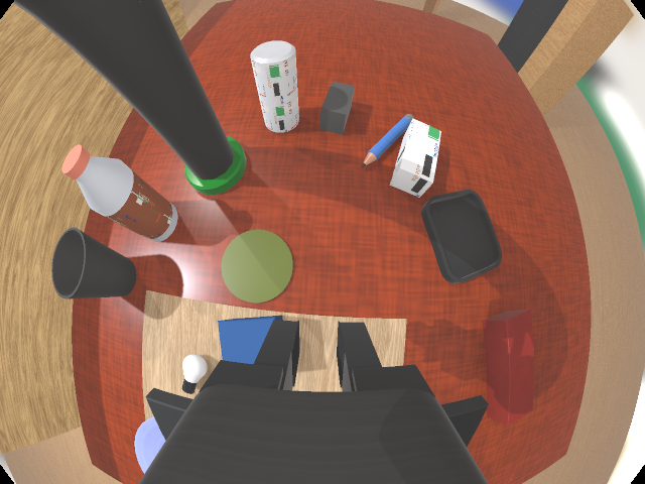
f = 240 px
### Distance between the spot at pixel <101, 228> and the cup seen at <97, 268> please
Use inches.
I get 6.4 inches.

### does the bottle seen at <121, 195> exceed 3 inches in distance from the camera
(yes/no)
yes

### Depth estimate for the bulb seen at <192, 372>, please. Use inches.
About 8.7 inches.

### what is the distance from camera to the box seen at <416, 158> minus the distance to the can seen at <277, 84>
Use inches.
1.5 inches behind.

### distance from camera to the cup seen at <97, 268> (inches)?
About 7.4 inches from the camera.

